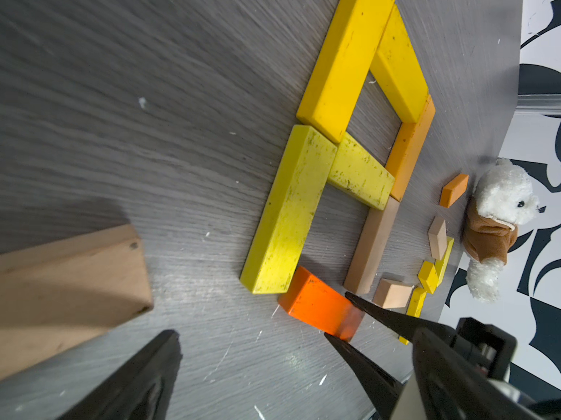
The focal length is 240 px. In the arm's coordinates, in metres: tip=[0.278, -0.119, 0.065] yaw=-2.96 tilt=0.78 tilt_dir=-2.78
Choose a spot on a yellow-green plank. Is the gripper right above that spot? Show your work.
Yellow-green plank: at (285, 212)
Going straight down, the gripper lands at: (222, 284)
Offset right in the image ≈ 0.032 m
Offset up in the image ≈ 0.035 m
Image right, in the arm's axes = (cos(yaw), sin(yaw)) = (cos(-2.96), sin(-2.96)) = (-0.984, -0.181)
Image up, in the arm's axes = (-sin(yaw), cos(yaw)) = (0.181, -0.984)
Move = offset right × image right + offset up × image up = 0.032 × (-0.984, -0.181) + 0.035 × (0.181, -0.984) = (-0.025, -0.040) m
New position = tip + move = (0.278, -0.119) + (-0.025, -0.040) = (0.253, -0.159) m
Length of the move = √((-0.025)² + (-0.040)²) = 0.047 m
Lined up (within 0.02 m)? 0.047 ≥ 0.02, so no
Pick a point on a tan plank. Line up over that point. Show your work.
Tan plank: at (372, 247)
Going straight down, the gripper lands at: (222, 284)
Offset right in the image ≈ 0.134 m
Offset up in the image ≈ -0.023 m (measured in the arm's xy plane; from this camera angle, the point appears above the landing spot)
Image right, in the arm's axes = (cos(yaw), sin(yaw)) = (cos(-2.96), sin(-2.96)) = (-0.984, -0.181)
Image up, in the arm's axes = (-sin(yaw), cos(yaw)) = (0.181, -0.984)
Move = offset right × image right + offset up × image up = 0.134 × (-0.984, -0.181) + (-0.023) × (0.181, -0.984) = (-0.136, -0.002) m
New position = tip + move = (0.278, -0.119) + (-0.136, -0.002) = (0.142, -0.121) m
Length of the move = √((-0.136)² + (-0.002)²) = 0.136 m
Lined up to begin with (within 0.02 m)? 0.136 ≥ 0.02, so no
